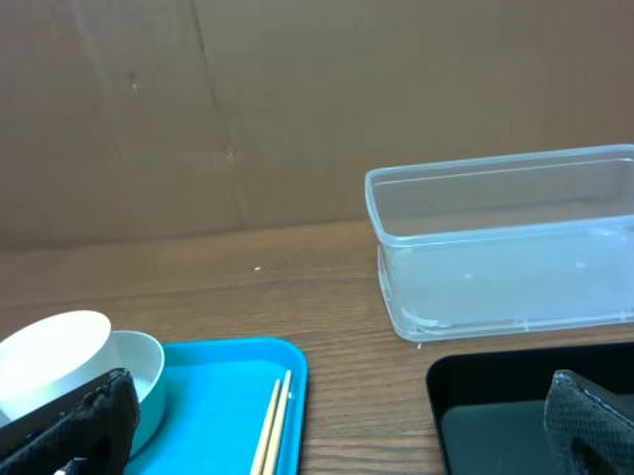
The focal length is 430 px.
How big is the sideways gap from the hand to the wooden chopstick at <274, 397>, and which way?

left by 5.2 cm

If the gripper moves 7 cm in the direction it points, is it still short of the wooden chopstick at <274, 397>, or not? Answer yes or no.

yes

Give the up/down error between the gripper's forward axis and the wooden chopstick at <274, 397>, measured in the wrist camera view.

down by 18.3 cm

